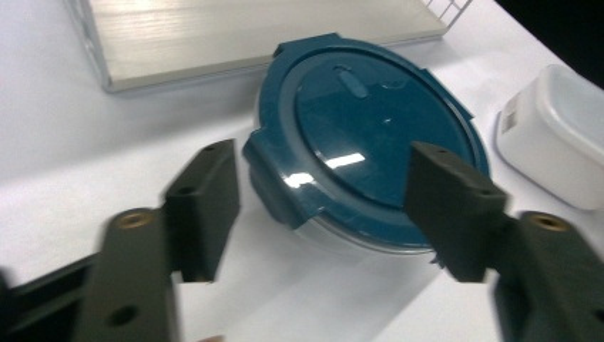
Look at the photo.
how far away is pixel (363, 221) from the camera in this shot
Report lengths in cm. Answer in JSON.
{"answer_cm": 14}
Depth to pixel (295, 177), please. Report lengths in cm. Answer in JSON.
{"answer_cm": 14}
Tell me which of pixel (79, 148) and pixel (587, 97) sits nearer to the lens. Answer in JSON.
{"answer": "pixel (79, 148)"}
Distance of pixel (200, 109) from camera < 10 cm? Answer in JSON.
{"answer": false}
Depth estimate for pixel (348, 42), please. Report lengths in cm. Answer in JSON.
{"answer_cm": 21}
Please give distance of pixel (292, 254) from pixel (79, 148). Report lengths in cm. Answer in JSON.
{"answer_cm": 14}
